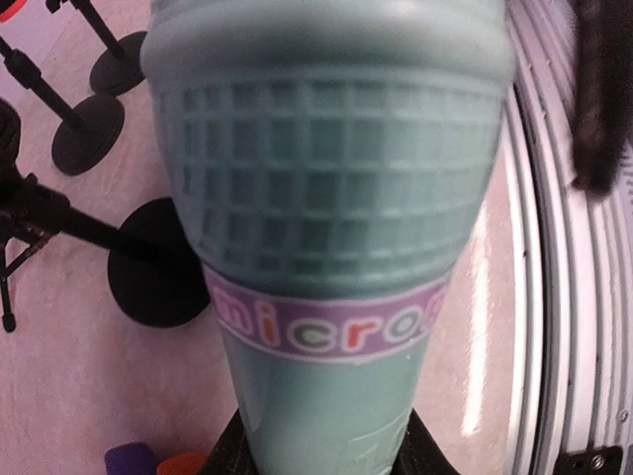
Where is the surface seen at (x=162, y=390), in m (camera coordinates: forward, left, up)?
(0.246, 0.125, -0.123)

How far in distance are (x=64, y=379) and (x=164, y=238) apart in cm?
17.8

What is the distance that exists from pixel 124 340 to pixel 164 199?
0.424 feet

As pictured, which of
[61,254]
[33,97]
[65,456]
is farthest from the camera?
[33,97]

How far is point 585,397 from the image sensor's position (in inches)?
7.97

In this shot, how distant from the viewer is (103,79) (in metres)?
0.357

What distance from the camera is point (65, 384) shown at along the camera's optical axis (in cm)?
25.4

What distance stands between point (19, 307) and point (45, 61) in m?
0.448

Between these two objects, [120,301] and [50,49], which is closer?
[120,301]

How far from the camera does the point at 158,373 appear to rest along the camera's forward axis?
250mm

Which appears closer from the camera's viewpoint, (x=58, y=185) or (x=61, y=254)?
(x=61, y=254)

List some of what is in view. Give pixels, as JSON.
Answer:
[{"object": "microphone", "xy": [326, 198]}]

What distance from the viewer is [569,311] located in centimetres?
22.7

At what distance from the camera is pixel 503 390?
217 millimetres

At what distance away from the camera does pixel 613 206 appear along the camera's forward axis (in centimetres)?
24.6

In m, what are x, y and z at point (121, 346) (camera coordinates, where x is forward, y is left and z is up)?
(0.260, 0.170, -0.094)

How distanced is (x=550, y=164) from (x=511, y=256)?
0.343 feet

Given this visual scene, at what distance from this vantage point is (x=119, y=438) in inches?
9.21
